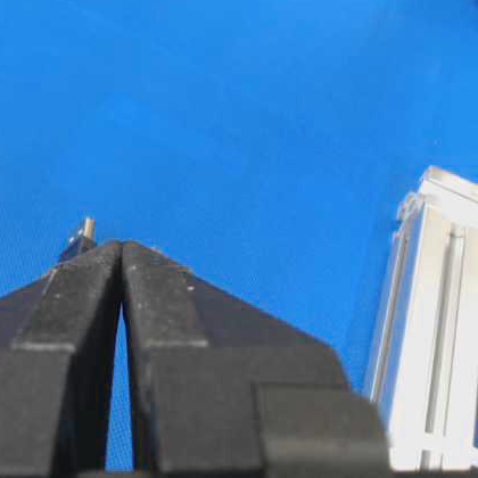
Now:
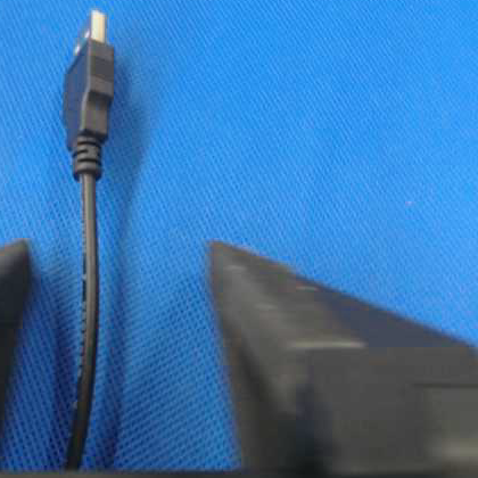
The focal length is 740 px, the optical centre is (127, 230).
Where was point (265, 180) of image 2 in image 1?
hidden
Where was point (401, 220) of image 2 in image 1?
hidden
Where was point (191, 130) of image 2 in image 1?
hidden
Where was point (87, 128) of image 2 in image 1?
hidden
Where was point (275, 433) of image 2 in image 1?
on the gripper
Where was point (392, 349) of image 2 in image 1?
on the gripper
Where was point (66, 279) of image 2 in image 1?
hidden
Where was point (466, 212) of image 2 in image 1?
hidden
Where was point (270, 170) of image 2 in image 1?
hidden
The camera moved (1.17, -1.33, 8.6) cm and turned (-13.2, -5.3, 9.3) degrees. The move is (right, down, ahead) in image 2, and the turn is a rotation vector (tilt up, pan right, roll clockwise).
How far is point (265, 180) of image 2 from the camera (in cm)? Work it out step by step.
In image 1: hidden, so can't triangulate
Depth: about 18.0 cm
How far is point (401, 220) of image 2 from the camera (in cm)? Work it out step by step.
In image 1: hidden, so can't triangulate
Depth: about 17.7 cm
